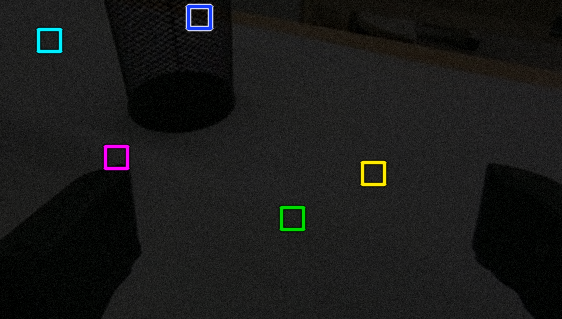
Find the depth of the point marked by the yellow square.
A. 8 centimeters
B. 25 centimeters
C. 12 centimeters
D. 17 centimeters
B.
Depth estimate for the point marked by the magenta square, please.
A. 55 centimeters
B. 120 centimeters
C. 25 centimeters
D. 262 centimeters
C.
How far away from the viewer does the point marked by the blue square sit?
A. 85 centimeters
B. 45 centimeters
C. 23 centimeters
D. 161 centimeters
C.
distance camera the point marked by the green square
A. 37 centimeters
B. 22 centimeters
B.
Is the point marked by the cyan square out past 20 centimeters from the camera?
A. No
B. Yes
B.
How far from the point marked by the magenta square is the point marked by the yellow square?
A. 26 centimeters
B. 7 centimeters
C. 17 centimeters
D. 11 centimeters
C.
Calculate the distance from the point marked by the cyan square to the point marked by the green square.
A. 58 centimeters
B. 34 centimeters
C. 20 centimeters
B.
